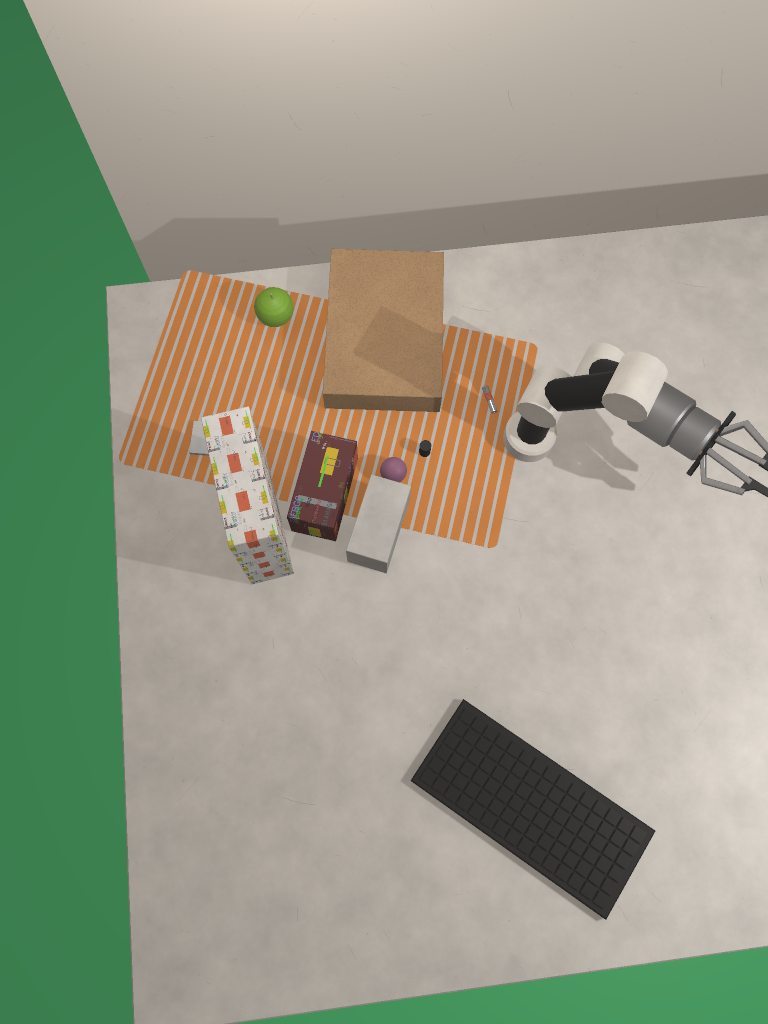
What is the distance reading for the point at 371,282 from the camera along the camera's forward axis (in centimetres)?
135.3

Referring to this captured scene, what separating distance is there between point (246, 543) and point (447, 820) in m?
0.460

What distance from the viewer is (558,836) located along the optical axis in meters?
1.152

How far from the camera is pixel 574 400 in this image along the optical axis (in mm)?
1117

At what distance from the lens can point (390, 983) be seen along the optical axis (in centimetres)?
111.2

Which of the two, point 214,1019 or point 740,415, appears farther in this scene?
point 740,415

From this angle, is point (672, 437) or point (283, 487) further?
point (283, 487)

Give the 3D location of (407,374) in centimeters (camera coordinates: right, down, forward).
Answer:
(3.5, -20.4, 130.7)

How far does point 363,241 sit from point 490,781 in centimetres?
112.9

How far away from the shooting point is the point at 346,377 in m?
1.305

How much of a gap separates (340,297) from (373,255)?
0.090m

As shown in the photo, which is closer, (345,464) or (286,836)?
(286,836)

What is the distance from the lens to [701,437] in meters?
1.113

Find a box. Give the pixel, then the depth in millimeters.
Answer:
[378,523], 1227 millimeters

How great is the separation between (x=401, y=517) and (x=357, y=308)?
1.118 feet

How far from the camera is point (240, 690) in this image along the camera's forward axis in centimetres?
122.1

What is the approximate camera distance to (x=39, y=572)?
212.3 centimetres

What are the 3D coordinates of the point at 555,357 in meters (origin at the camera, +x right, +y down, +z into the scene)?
(0.268, -0.242, 1.376)
